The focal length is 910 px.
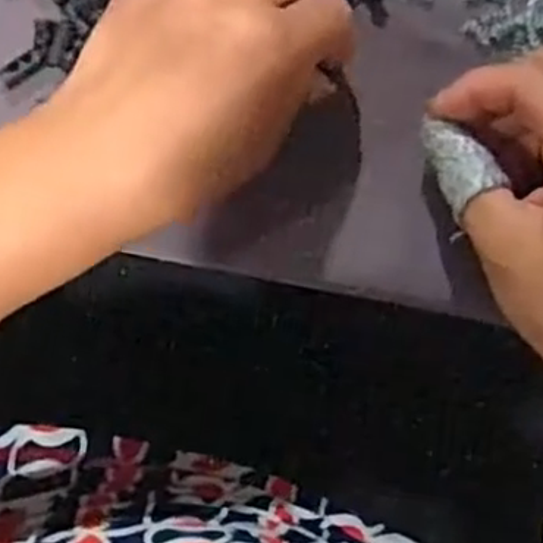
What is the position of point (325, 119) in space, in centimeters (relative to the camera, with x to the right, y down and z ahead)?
(2.3, -6.4, 38.2)

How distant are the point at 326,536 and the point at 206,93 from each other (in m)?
0.236

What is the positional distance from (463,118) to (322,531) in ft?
0.696

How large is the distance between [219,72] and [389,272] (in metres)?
0.122

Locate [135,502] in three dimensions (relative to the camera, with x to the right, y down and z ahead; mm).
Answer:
(-61, 105, 418)

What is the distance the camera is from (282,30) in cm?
30.5

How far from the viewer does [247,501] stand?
0.439 metres

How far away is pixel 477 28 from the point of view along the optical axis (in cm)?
38.6

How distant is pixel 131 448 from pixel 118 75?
0.712 ft

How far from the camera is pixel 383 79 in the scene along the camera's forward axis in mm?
385

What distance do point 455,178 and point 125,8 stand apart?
0.136 metres

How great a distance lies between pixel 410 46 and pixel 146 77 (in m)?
0.133

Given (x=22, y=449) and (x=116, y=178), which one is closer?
(x=116, y=178)

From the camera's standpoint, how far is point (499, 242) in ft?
1.106

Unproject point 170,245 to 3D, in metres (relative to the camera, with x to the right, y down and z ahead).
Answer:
(-0.040, -0.010, 0.370)

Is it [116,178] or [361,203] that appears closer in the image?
[116,178]

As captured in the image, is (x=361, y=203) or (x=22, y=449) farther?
(x=22, y=449)

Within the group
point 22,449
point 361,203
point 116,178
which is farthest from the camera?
point 22,449

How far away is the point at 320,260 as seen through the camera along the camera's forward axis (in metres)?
0.380

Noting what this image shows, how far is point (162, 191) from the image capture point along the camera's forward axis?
0.309 meters

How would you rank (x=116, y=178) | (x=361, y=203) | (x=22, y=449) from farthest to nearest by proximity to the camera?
(x=22, y=449)
(x=361, y=203)
(x=116, y=178)

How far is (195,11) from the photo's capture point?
308mm

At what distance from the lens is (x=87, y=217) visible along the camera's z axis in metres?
0.306
